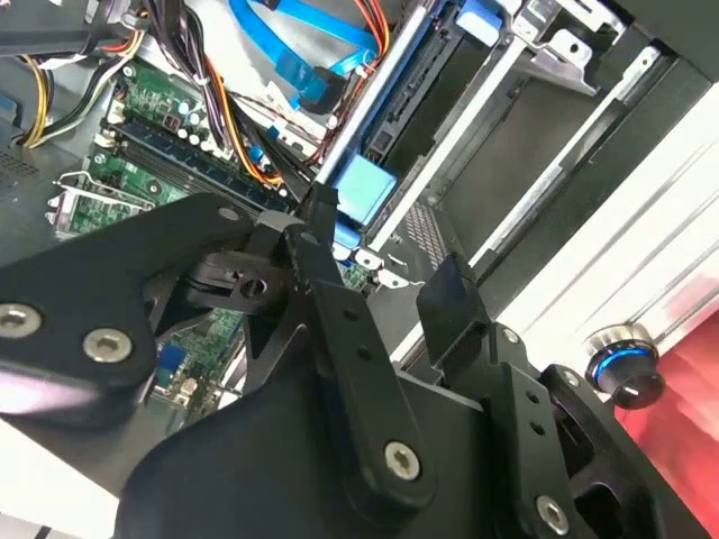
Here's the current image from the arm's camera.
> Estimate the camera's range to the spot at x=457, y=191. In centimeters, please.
33.5
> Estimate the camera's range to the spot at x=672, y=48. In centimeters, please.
15.5
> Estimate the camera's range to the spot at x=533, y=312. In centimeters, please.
41.9
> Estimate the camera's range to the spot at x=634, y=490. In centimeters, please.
8.8
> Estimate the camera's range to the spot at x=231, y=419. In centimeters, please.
6.5
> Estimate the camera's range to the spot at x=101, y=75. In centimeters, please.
30.4
